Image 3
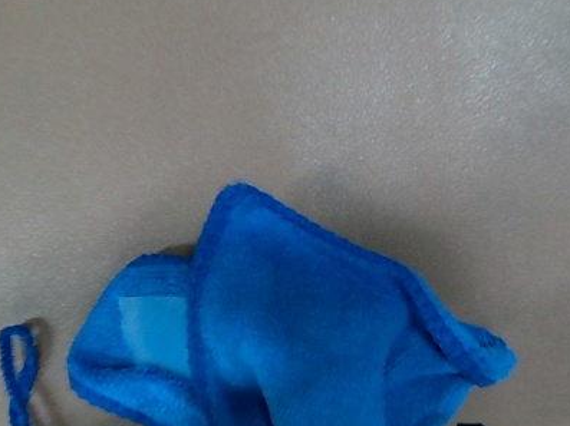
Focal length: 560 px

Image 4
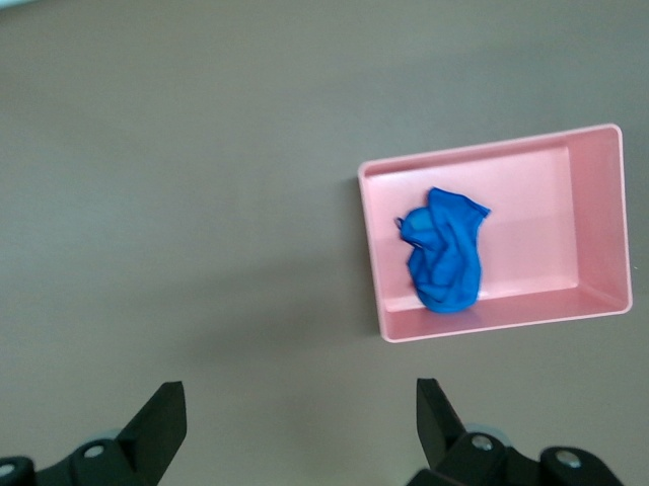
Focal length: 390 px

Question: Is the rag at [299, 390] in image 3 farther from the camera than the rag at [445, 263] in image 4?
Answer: no

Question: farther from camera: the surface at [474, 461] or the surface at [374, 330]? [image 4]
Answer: surface at [374, 330]

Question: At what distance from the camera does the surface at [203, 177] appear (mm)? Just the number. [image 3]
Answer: 162

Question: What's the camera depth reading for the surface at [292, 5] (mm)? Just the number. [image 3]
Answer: 155

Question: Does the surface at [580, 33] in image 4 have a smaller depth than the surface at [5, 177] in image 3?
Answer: no

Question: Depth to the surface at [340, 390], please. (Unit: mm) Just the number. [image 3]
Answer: 135

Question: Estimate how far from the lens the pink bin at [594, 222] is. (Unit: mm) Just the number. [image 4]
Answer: 545

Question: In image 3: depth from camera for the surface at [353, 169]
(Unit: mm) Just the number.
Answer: 156

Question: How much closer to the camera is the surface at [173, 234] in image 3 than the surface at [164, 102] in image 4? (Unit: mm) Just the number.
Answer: 432

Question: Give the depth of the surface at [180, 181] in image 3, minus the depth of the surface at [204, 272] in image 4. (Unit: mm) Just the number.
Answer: -468

